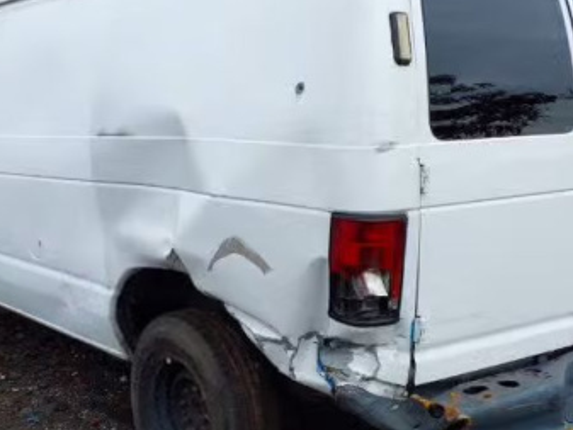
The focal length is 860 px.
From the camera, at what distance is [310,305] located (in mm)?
2920

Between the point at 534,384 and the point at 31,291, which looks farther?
the point at 31,291

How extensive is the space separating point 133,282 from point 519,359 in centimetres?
170

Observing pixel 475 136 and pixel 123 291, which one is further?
pixel 123 291

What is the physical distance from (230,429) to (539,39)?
1.89 metres

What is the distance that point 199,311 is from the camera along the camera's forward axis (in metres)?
3.51

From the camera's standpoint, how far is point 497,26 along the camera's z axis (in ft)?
10.4

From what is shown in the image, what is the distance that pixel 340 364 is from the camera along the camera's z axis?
291cm

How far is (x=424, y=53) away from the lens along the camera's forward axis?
2913 mm

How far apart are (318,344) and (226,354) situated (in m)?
0.49

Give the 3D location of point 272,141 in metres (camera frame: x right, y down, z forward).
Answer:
(-0.05, -0.25, 3.02)

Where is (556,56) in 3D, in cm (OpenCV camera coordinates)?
(103, -60, 333)

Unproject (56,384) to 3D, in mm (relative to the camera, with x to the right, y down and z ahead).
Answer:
(-1400, 1037, 5147)

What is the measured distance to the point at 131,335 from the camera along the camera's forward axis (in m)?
3.93

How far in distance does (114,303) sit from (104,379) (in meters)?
1.54

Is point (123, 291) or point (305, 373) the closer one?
point (305, 373)

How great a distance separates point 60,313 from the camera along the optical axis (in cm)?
431

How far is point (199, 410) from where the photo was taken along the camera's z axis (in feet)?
11.7

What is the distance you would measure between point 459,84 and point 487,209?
447mm

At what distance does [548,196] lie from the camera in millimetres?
3190

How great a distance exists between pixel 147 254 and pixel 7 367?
237 centimetres
